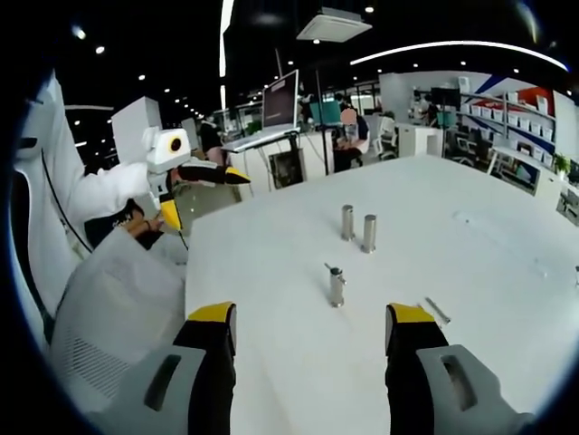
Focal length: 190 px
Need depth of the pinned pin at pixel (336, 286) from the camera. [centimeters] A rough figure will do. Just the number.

21

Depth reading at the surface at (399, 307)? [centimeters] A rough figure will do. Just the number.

9

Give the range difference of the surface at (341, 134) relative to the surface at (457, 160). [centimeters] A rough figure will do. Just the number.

-60

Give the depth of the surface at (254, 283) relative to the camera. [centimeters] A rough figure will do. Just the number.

29

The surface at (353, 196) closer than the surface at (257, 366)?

No

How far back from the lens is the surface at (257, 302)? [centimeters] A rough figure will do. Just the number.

25

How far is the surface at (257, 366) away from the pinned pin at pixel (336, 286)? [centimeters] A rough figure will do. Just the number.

13

